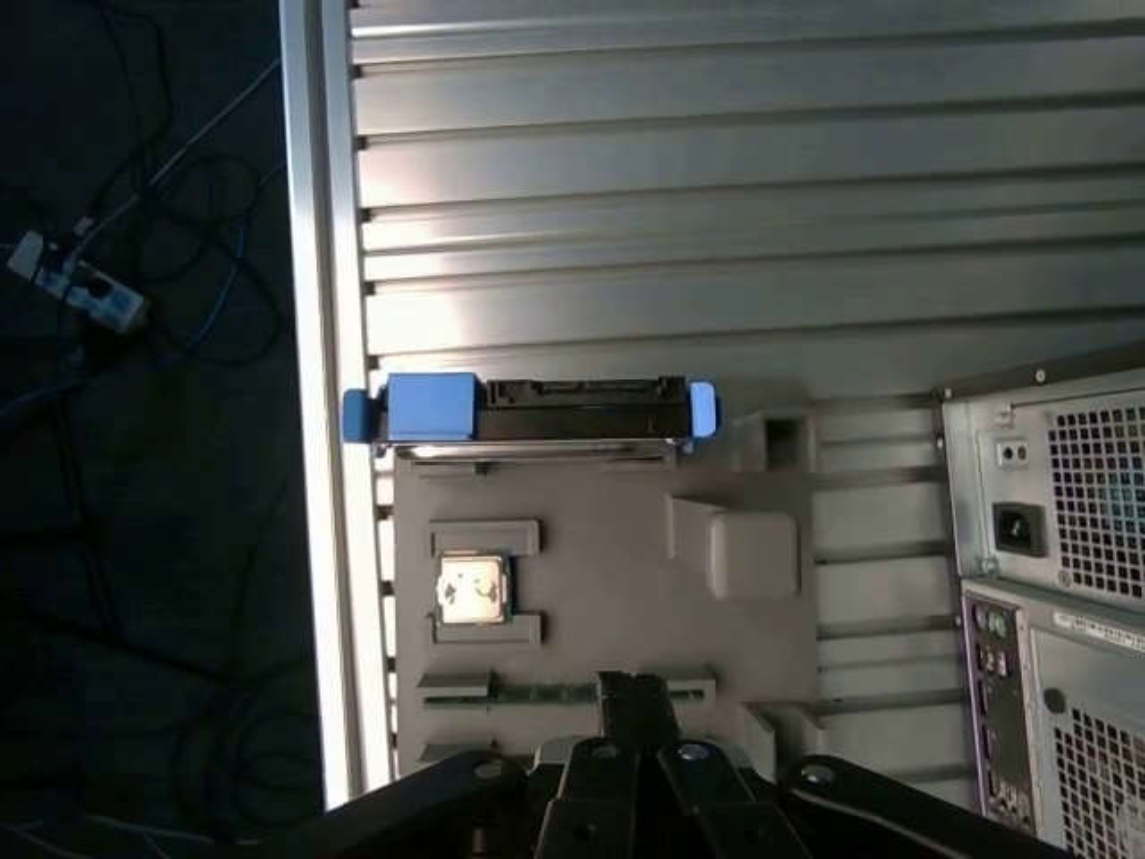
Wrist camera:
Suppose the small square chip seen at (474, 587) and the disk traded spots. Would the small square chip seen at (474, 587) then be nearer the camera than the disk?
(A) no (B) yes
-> (B)
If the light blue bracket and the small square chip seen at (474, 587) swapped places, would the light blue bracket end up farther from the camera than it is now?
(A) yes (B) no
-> (A)
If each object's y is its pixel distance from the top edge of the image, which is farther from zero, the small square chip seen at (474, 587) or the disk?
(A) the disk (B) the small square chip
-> (B)
